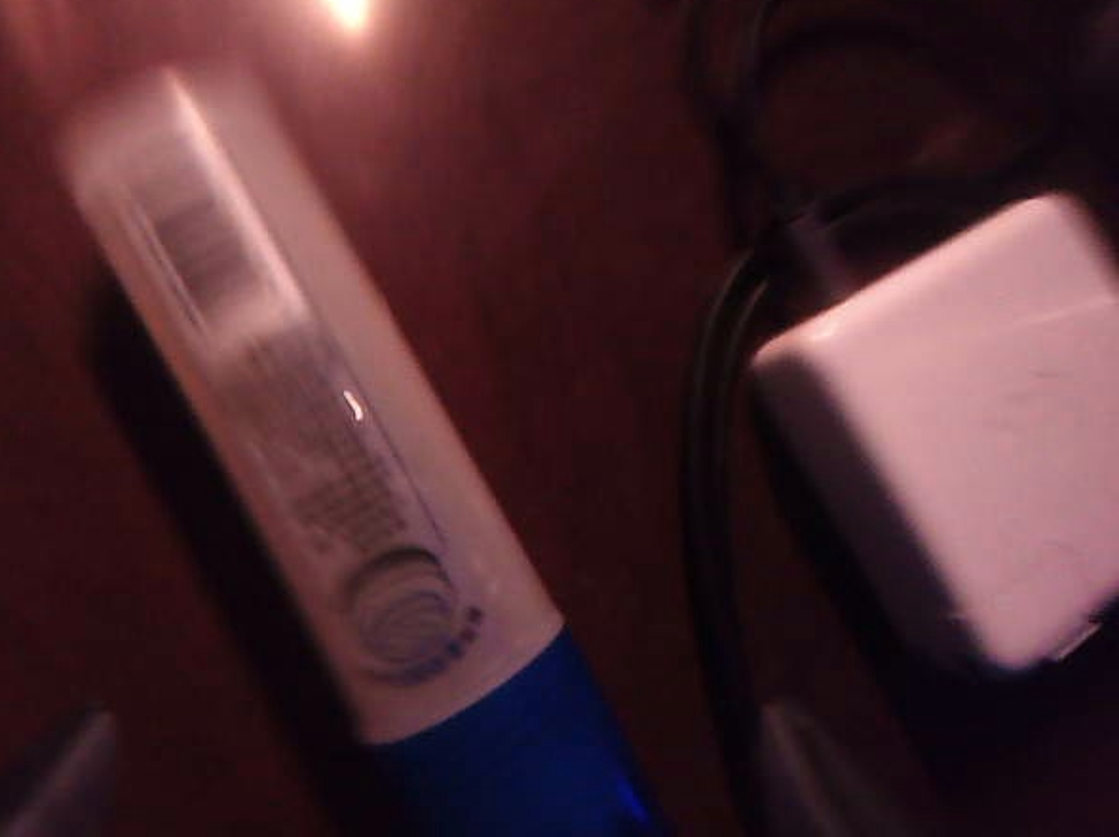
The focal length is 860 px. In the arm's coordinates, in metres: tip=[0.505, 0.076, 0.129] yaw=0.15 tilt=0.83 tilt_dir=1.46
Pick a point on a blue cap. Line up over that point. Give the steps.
Blue cap: at (512, 744)
Going straight down, the gripper lands at: (396, 681)
Error right in the image ≈ 0.018 m
Error up in the image ≈ -0.009 m
Image right, in the arm's axes = (cos(yaw), sin(yaw)) = (cos(0.15), sin(0.15)) = (0.989, 0.149)
Image up, in the arm's axes = (-sin(yaw), cos(yaw)) = (-0.149, 0.989)
Move = error right × image right + error up × image up = 0.018 × (0.989, 0.149) + (-0.009) × (-0.149, 0.989) = (0.019, -0.006) m
Target = tip + move = (0.505, 0.076) + (0.019, -0.006) = (0.524, 0.070) m
Distance to move = √(0.019² + (-0.006)²) = 0.01992 m
Already lined up (within 0.02 m)? 0.01992 < 0.02, so yes
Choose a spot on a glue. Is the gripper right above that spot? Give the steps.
Glue: at (304, 441)
Going straight down, the gripper lands at: (396, 681)
Error right in the image ≈ -0.017 m
Error up in the image ≈ 0.036 m
Image right, in the arm's axes = (cos(yaw), sin(yaw)) = (cos(0.15), sin(0.15)) = (0.989, 0.149)
Image up, in the arm's axes = (-sin(yaw), cos(yaw)) = (-0.149, 0.989)
Move = error right × image right + error up × image up = -0.017 × (0.989, 0.149) + 0.036 × (-0.149, 0.989) = (-0.022, 0.033) m
Target = tip + move = (0.505, 0.076) + (-0.022, 0.033) = (0.483, 0.109) m
Distance to move = √((-0.022)² + 0.033²) = 0.040 m
Lined up (within 0.02 m)? 0.040 ≥ 0.02, so no
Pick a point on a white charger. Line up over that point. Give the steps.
White charger: at (948, 420)
Going straight down, the gripper lands at: (396, 681)
Error right in the image ≈ 0.108 m
Error up in the image ≈ 0.049 m
Image right, in the arm's axes = (cos(yaw), sin(yaw)) = (cos(0.15), sin(0.15)) = (0.989, 0.149)
Image up, in the arm's axes = (-sin(yaw), cos(yaw)) = (-0.149, 0.989)
Move = error right × image right + error up × image up = 0.108 × (0.989, 0.149) + 0.049 × (-0.149, 0.989) = (0.100, 0.065) m
Target = tip + move = (0.505, 0.076) + (0.100, 0.065) = (0.605, 0.141) m
Distance to move = √(0.100² + 0.065²) = 0.119 m
Already lined up (within 0.02 m)? 0.119 ≥ 0.02, so no
